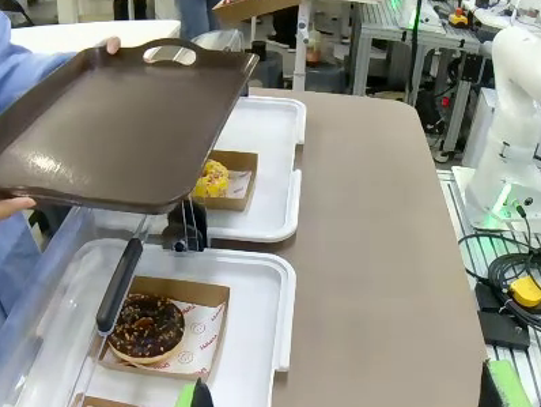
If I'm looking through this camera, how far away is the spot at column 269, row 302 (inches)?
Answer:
24 inches.
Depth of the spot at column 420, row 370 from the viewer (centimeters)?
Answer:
Roughly 54 centimeters from the viewpoint.
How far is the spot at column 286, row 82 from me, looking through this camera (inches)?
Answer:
117 inches or so.
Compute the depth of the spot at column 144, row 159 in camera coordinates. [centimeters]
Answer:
That's 51 centimeters.
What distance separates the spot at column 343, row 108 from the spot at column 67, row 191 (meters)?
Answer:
I'd say 0.74 meters.
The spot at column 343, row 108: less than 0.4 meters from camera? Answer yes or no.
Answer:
No.
